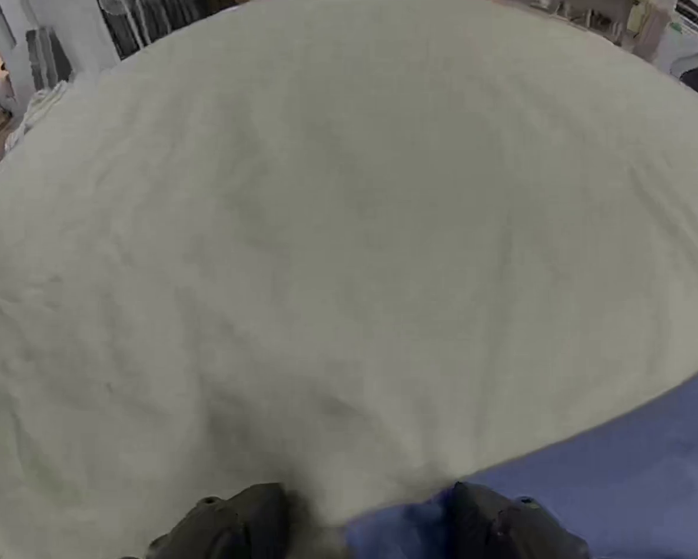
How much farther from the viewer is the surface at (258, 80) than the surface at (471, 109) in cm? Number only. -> 4.4
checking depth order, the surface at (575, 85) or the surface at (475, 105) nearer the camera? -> surface at (475, 105)
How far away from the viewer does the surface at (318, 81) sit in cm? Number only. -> 25.5
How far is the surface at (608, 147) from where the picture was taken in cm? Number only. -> 20.4
